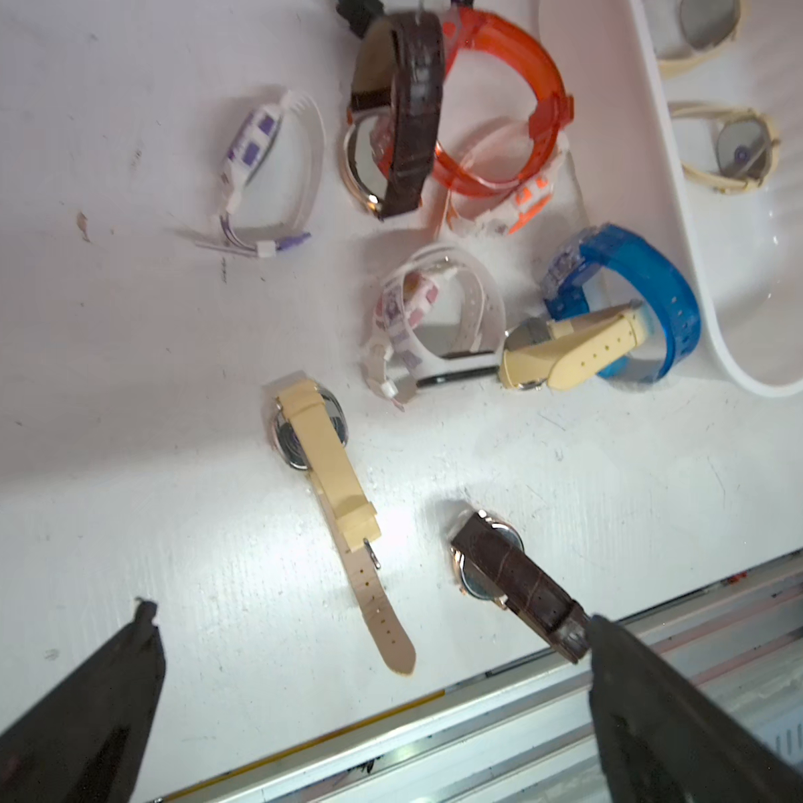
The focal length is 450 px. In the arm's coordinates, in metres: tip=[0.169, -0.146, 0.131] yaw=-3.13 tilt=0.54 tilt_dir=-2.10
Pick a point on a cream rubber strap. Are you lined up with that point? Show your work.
Cream rubber strap: pixel (350, 514)
Spot straight below the gripper: (292, 508)
Error right in the picture ≈ 0.018 m
Error up in the picture ≈ 0.006 m
Picture right, in the arm's axes = (cos(yaw), sin(yaw)) = (cos(-3.13), sin(-3.13)) = (-1.000, -0.012)
Picture up, in the arm's axes = (-sin(yaw), cos(yaw)) = (0.012, -1.000)
Move = error right · picture right + error up · picture up = 0.018 · (-1.000, -0.012) + 0.006 · (0.012, -1.000) = (-0.018, -0.006) m
Target = tip + move = (0.169, -0.146) + (-0.018, -0.006) = (0.151, -0.152) m
Distance to move = √((-0.018)² + (-0.006)²) = 0.019 m
Lined up (within 0.02 m)? 0.019 < 0.02, so yes
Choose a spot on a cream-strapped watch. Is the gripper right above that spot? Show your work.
Cream-strapped watch: pixel (748, 140)
Spot straight below the gripper: (292, 508)
Error right in the picture ≈ 0.266 m
Error up in the picture ≈ 0.189 m
Picture right, in the arm's axes = (cos(yaw), sin(yaw)) = (cos(-3.13), sin(-3.13)) = (-1.000, -0.012)
Picture up, in the arm's axes = (-sin(yaw), cos(yaw)) = (0.012, -1.000)
Move = error right · picture right + error up · picture up = 0.266 · (-1.000, -0.012) + 0.189 · (0.012, -1.000) = (-0.264, -0.192) m
Target = tip + move = (0.169, -0.146) + (-0.264, -0.192) = (-0.095, -0.338) m
Distance to move = √((-0.264)² + (-0.192)²) = 0.326 m
Lined up (within 0.02 m)? 0.326 ≥ 0.02, so no
